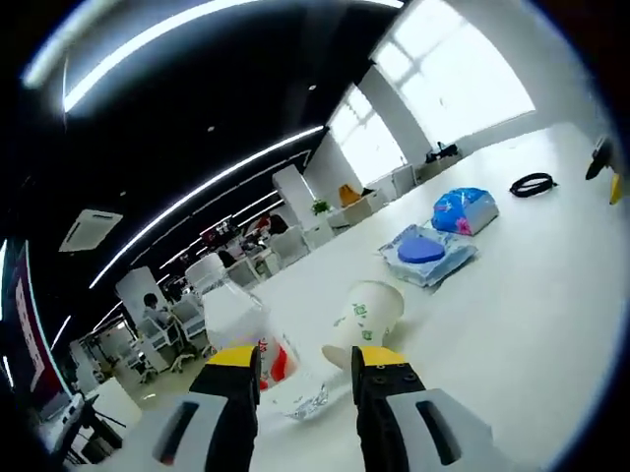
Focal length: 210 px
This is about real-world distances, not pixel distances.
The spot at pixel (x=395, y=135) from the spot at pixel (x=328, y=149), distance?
About 2.47 m
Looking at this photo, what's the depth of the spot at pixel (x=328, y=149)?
About 5.23 m
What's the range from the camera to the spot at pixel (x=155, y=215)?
About 3.81 m
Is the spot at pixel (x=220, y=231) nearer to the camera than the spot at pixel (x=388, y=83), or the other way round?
The spot at pixel (x=388, y=83)
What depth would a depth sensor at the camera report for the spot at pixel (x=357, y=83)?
About 3.00 m
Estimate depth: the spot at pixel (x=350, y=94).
About 3.35 m
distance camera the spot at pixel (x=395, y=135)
About 3.09 m
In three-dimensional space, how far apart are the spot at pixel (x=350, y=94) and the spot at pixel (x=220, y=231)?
About 4.34 m
